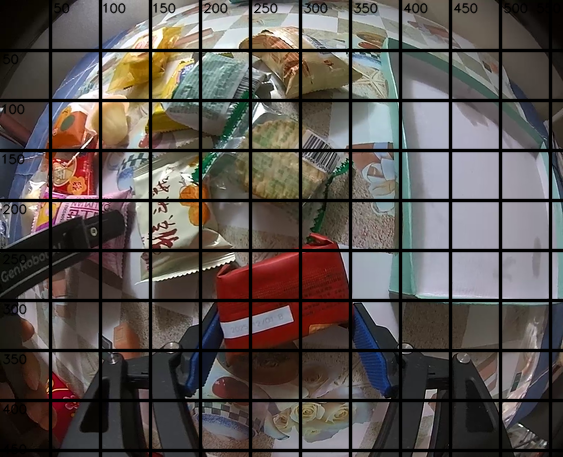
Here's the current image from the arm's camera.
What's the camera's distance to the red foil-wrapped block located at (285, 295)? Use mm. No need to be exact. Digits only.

97

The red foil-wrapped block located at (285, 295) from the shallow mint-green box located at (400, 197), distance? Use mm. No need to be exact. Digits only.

85

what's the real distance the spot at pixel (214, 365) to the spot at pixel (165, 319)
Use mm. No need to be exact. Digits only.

46

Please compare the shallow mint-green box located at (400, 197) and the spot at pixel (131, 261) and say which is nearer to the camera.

shallow mint-green box located at (400, 197)

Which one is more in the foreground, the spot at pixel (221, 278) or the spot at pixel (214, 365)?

spot at pixel (221, 278)

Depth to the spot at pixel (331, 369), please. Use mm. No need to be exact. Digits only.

118

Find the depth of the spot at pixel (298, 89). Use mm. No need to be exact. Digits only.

120

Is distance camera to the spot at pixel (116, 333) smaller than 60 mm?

no

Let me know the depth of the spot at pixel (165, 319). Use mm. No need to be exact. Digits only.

125

